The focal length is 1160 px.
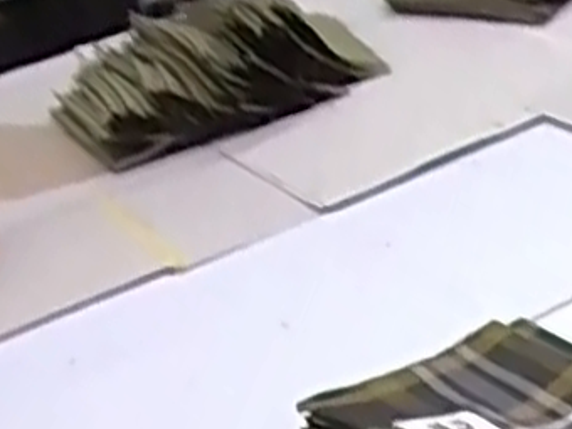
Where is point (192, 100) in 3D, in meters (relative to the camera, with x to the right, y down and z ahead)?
(-0.084, -0.103, 1.043)

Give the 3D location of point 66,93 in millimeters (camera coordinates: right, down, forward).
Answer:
(-213, -117, 1125)

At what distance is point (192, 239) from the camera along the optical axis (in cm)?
94.1

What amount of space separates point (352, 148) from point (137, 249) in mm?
222

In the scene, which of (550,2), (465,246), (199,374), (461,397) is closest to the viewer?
(461,397)

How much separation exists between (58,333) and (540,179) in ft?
1.316

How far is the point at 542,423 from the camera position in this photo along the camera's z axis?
52.3cm

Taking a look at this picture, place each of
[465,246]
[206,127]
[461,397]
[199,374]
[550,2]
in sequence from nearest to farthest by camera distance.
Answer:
[461,397] < [199,374] < [465,246] < [206,127] < [550,2]

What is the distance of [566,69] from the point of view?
1.110 m

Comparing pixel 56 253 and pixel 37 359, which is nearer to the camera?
pixel 37 359

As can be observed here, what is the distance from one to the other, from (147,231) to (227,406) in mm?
200

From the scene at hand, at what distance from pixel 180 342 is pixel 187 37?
377 millimetres

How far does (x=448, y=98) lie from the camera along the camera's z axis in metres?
1.098

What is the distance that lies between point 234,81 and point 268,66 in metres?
0.043

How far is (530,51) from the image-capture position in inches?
45.40

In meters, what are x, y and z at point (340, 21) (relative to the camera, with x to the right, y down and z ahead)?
(0.058, -0.206, 1.239)

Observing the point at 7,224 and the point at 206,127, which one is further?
the point at 206,127

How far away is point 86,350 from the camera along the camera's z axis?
0.809m

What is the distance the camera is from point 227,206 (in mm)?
970

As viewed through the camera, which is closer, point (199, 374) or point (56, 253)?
point (199, 374)

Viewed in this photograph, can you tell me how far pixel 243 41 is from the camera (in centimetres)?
107.1

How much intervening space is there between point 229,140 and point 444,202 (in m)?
0.224

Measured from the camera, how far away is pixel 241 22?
3.524 ft
